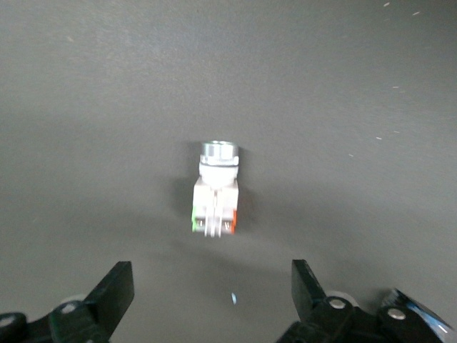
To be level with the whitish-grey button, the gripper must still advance 28 mm.
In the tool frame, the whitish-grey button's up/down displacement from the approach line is 47 mm up.
